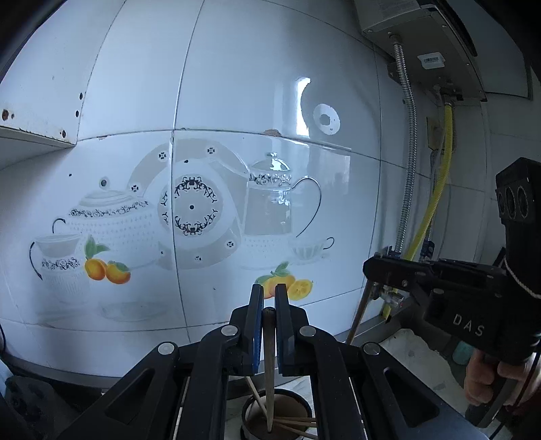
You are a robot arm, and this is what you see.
Depth of the point at (x=172, y=214) from the viewer? Reply in plain English.
About 21.2 centimeters.
Depth to the black utensil holder seen at (x=246, y=411), please. Reply in plain English.
I'd say 22.6 centimeters.
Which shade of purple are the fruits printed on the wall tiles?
They are not purple; they are orange and yellow.
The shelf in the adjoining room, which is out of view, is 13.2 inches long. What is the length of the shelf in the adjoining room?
13.2 inches
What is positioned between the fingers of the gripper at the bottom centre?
A thin wooden stick
What is the Euclidean distance between the point at (x=172, y=214) and the black utensil holder seen at (x=246, y=411)? Reply in plain English.
Looks like 29.5 centimeters.
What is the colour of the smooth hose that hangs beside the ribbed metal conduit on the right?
Yellow
